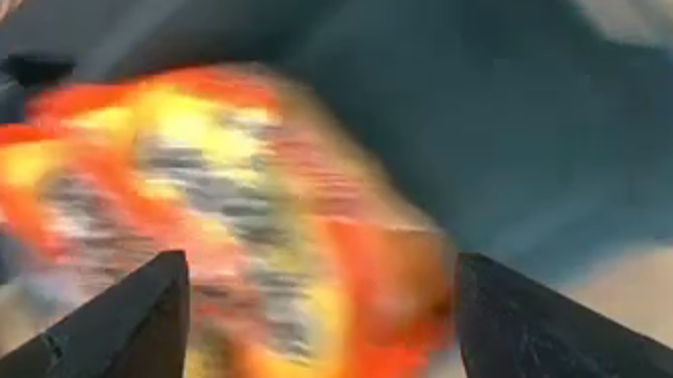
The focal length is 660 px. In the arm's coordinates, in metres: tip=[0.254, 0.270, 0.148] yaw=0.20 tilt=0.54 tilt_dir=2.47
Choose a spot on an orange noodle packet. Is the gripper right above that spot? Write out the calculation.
Orange noodle packet: at (225, 265)
Going straight down, the gripper lands at: (421, 247)
Offset right in the image ≈ -0.046 m
Offset up in the image ≈ -0.003 m
Image right, in the arm's axes = (cos(yaw), sin(yaw)) = (cos(0.20), sin(0.20)) = (0.980, 0.199)
Image up, in the arm's axes = (-sin(yaw), cos(yaw)) = (-0.199, 0.980)
Move = offset right · image right + offset up · image up = -0.046 · (0.980, 0.199) + (-0.003) · (-0.199, 0.980) = (-0.044, -0.012) m
New position = tip + move = (0.254, 0.270) + (-0.044, -0.012) = (0.210, 0.258) m
Length of the move = √((-0.044)² + (-0.012)²) = 0.046 m
Lined up (within 0.02 m)? 0.046 ≥ 0.02, so no
